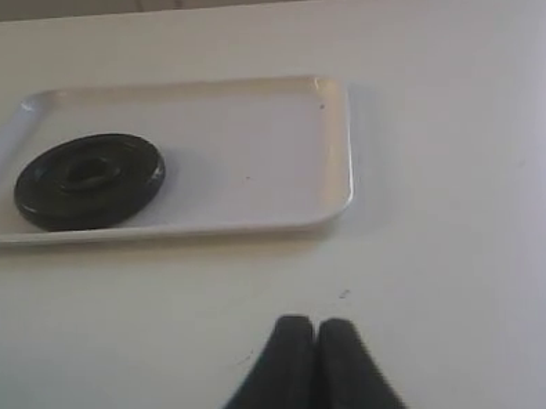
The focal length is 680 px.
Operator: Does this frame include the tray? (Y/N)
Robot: Y
